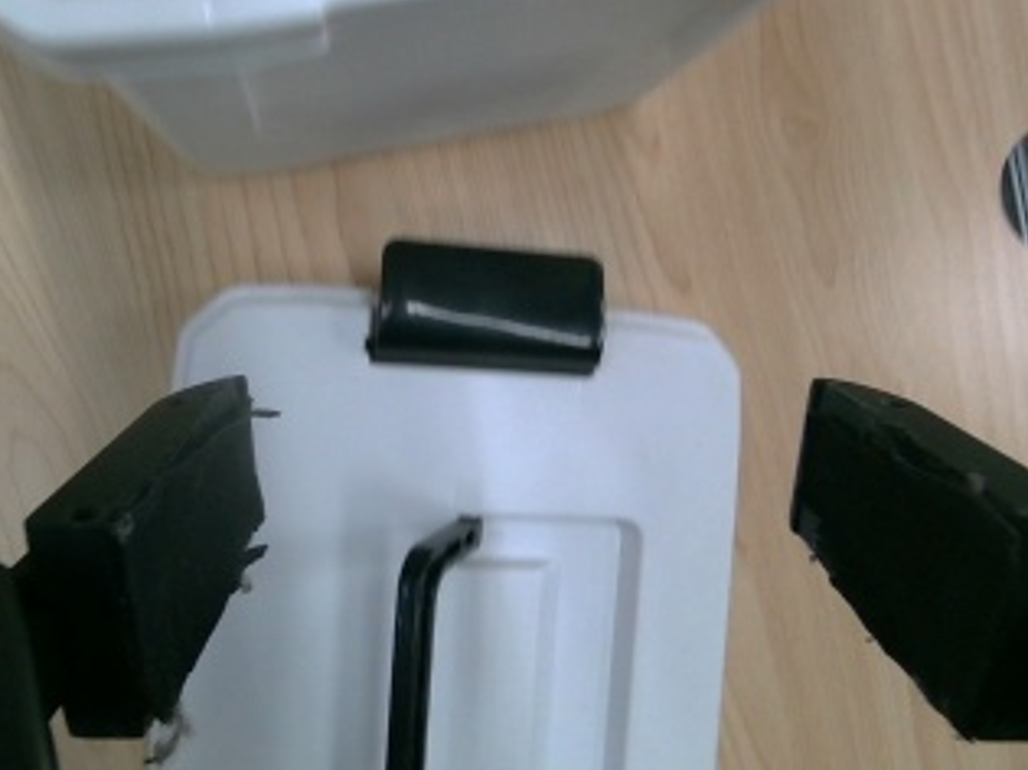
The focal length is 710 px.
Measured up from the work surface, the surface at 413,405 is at 3cm.
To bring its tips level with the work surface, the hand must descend 13cm.
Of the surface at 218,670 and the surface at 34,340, the surface at 218,670 is higher.
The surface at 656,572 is 3cm above the work surface.
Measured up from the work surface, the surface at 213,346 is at 3cm.
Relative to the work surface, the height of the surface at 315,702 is 3cm.
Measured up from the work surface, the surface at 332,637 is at 3cm.
